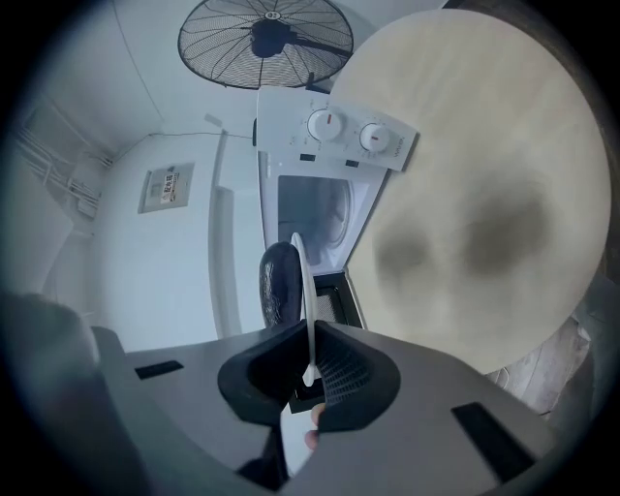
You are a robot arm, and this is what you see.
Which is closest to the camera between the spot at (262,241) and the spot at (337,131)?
the spot at (337,131)
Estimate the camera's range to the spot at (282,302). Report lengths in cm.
12.9 cm
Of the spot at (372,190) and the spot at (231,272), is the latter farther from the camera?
yes
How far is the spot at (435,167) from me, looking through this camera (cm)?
17.5 cm
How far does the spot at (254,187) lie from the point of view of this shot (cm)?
122.9 cm
